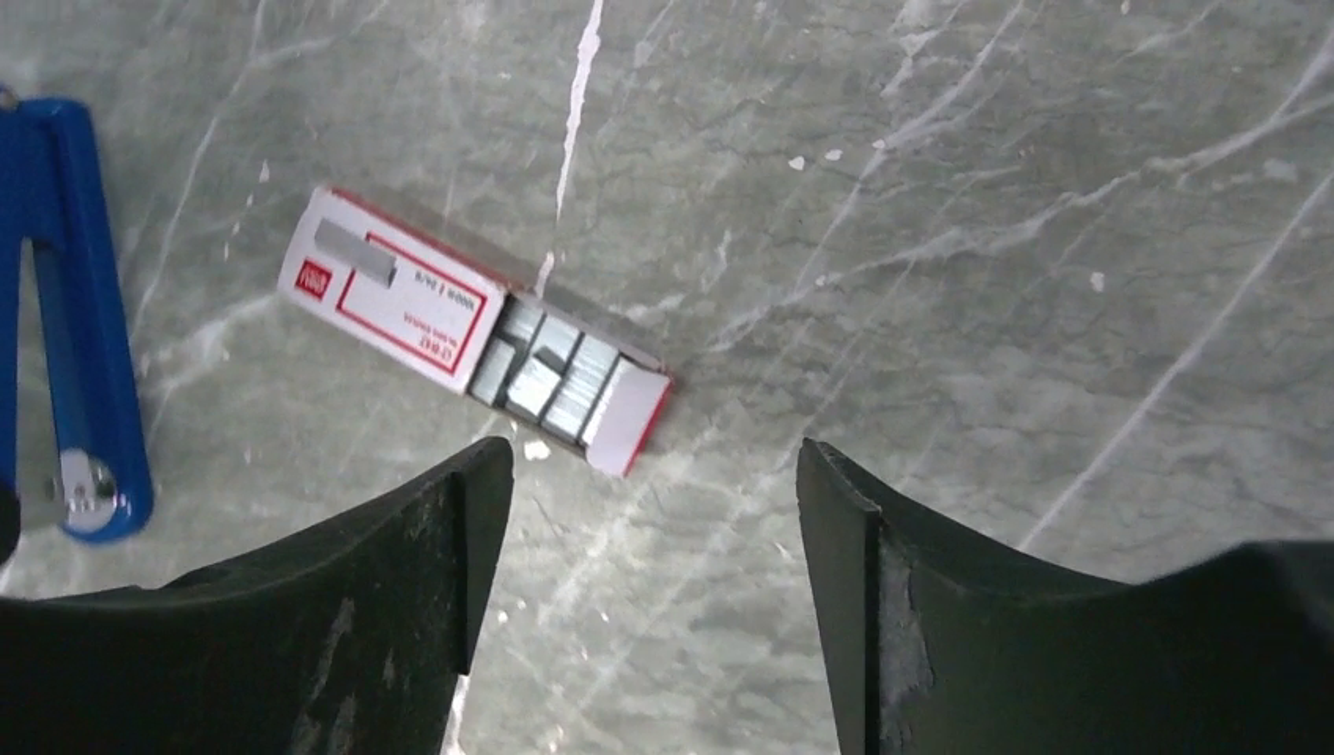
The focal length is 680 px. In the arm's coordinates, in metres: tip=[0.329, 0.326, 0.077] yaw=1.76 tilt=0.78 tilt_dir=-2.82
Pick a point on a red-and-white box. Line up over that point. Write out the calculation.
Red-and-white box: pixel (438, 302)
Spot straight below the gripper: (691, 413)
Error right in the picture ≈ -0.075 m
Error up in the picture ≈ 0.035 m
Picture right, in the arm's axes = (cos(yaw), sin(yaw)) = (cos(1.76), sin(1.76)) = (-0.188, 0.982)
Picture up, in the arm's axes = (-sin(yaw), cos(yaw)) = (-0.982, -0.188)
Move = error right × picture right + error up × picture up = -0.075 × (-0.188, 0.982) + 0.035 × (-0.982, -0.188) = (-0.020, -0.080) m
Target = tip + move = (0.329, 0.326) + (-0.020, -0.080) = (0.309, 0.246) m
Distance to move = √((-0.020)² + (-0.080)²) = 0.082 m
Lined up already (within 0.02 m)? 0.082 ≥ 0.02, so no
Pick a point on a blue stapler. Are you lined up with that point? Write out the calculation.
Blue stapler: pixel (52, 205)
Spot straight below the gripper: (691, 413)
Error right in the picture ≈ -0.207 m
Error up in the picture ≈ 0.067 m
Picture right, in the arm's axes = (cos(yaw), sin(yaw)) = (cos(1.76), sin(1.76)) = (-0.188, 0.982)
Picture up, in the arm's axes = (-sin(yaw), cos(yaw)) = (-0.982, -0.188)
Move = error right × picture right + error up × picture up = -0.207 × (-0.188, 0.982) + 0.067 × (-0.982, -0.188) = (-0.027, -0.216) m
Target = tip + move = (0.329, 0.326) + (-0.027, -0.216) = (0.302, 0.110) m
Distance to move = √((-0.027)² + (-0.216)²) = 0.218 m
Lined up (within 0.02 m)? 0.218 ≥ 0.02, so no
